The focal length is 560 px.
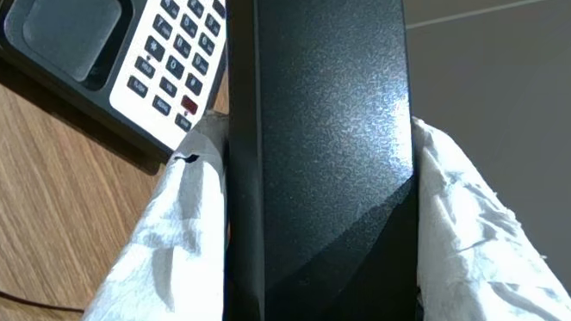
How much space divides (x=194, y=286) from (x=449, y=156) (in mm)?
48

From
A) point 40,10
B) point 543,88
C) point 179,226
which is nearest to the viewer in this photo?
point 179,226

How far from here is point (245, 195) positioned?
3.63 inches

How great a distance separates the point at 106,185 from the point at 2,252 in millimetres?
74

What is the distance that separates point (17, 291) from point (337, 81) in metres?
0.243

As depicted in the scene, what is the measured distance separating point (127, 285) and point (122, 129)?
0.814 feet

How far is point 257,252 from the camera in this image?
3.53 inches

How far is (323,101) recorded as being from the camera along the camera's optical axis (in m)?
0.095

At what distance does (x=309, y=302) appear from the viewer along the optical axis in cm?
9.1

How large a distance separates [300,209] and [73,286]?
0.254 m

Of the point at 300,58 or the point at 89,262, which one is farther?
the point at 89,262

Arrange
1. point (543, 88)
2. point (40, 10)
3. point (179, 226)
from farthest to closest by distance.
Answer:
1. point (543, 88)
2. point (40, 10)
3. point (179, 226)

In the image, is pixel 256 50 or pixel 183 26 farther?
pixel 183 26

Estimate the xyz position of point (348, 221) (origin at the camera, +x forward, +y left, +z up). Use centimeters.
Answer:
(9.3, -1.1, -1.0)

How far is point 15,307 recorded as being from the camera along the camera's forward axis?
10.58 inches

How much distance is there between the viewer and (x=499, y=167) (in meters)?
0.995

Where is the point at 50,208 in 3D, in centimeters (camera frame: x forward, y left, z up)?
(29.8, 12.6, -2.6)

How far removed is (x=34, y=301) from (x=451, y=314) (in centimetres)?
26.2

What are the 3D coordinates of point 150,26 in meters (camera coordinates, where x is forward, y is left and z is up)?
(0.318, 0.076, 0.077)

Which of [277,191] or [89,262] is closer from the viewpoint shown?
[277,191]

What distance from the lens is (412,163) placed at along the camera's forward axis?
0.098 meters

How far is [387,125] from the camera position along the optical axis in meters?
0.097

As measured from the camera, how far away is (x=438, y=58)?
109.8 centimetres
